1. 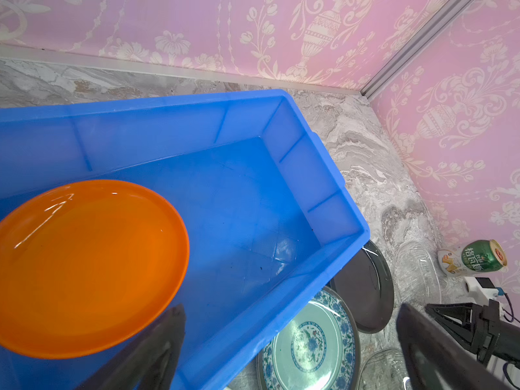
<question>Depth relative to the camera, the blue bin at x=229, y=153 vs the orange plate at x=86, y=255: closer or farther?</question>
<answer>farther</answer>
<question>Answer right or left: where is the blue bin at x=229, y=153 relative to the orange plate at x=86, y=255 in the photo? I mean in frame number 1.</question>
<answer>right</answer>
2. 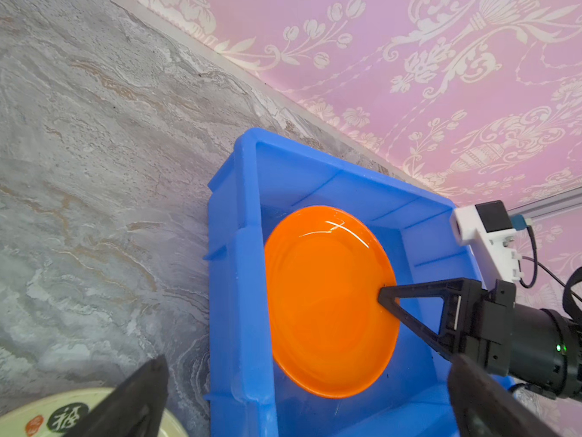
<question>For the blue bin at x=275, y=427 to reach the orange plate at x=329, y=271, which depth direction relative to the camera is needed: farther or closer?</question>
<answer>farther</answer>
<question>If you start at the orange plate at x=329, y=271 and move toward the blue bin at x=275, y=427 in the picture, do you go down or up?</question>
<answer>down</answer>
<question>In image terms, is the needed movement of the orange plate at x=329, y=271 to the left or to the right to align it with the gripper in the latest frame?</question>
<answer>left</answer>
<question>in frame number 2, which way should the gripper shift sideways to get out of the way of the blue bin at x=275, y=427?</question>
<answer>right</answer>
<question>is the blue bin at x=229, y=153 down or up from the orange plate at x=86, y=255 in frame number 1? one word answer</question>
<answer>up</answer>
